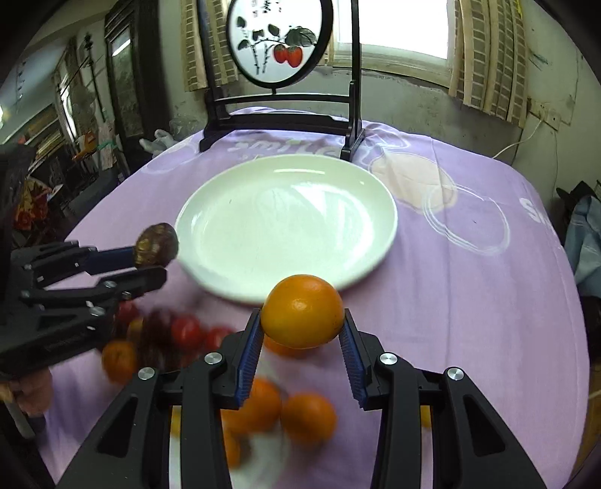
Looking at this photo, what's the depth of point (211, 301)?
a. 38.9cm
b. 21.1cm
b. 21.1cm
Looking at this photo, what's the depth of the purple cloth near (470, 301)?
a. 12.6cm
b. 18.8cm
b. 18.8cm
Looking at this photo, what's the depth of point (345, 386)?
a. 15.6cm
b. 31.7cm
a. 15.6cm
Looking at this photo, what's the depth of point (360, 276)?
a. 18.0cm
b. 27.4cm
a. 18.0cm
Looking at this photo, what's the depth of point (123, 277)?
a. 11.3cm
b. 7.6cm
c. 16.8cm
a. 11.3cm
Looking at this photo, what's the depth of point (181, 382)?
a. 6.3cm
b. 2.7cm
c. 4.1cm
a. 6.3cm
